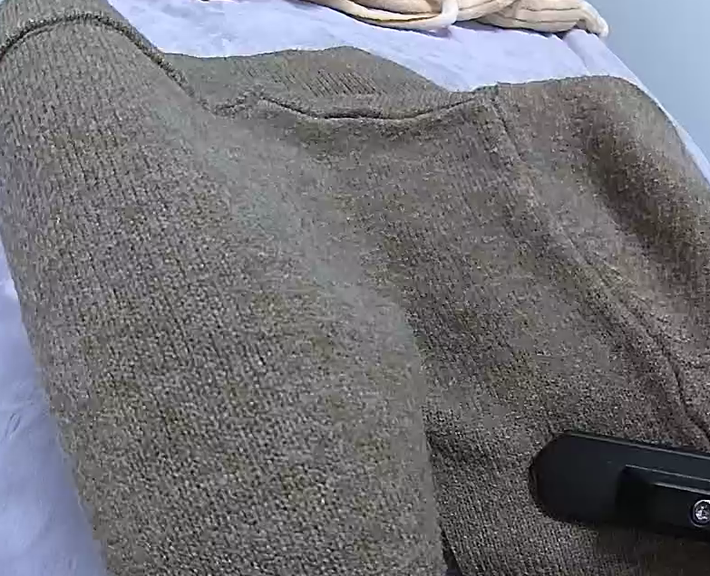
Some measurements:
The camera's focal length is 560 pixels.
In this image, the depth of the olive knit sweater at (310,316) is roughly 83 millimetres.
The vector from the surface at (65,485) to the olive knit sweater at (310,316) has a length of 167 millimetres.
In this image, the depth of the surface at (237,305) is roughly 79 millimetres.
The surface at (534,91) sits 155 millimetres from the camera.
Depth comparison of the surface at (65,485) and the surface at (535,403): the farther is the surface at (65,485).
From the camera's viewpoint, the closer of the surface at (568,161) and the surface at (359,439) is the surface at (359,439).
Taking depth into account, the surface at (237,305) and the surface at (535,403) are 70 millimetres apart.
